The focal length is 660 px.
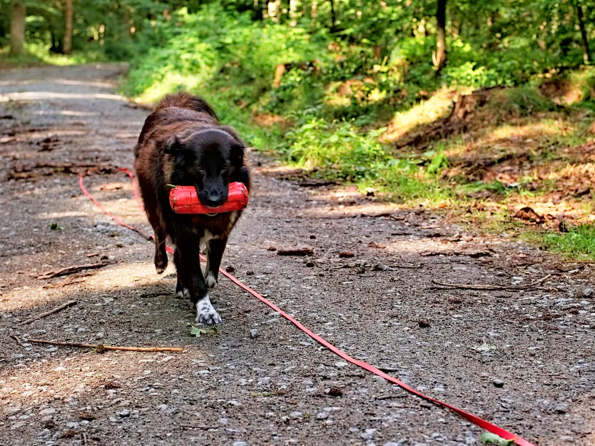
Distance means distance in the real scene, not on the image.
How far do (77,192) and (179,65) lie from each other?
1145 centimetres

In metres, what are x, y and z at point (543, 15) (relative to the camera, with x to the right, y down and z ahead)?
(4.44, -3.74, 11.93)

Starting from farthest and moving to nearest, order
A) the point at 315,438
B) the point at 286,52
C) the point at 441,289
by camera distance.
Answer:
the point at 286,52, the point at 441,289, the point at 315,438

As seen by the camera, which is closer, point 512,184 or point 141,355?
point 141,355

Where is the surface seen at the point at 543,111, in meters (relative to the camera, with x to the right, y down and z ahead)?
(3.78, -1.71, 10.16)

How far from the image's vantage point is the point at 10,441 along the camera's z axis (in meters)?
2.98

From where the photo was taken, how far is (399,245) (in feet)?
20.7

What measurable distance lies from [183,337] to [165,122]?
181 cm

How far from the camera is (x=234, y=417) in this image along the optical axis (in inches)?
124

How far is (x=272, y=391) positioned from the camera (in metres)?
3.41

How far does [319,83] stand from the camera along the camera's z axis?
13.9 m

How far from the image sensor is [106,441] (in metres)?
2.96

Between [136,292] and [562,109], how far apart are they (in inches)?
300

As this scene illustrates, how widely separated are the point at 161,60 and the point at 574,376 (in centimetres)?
2032

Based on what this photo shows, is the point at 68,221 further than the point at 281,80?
No

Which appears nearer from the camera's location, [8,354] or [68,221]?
[8,354]

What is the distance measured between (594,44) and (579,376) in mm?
9742

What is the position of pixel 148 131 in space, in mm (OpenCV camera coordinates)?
(-1233, -752, 5411)

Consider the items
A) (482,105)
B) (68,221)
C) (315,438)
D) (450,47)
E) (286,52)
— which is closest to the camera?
(315,438)

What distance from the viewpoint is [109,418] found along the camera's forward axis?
316cm

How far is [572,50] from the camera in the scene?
1202 centimetres

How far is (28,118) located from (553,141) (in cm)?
1196

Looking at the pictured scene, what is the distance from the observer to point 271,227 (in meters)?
7.24
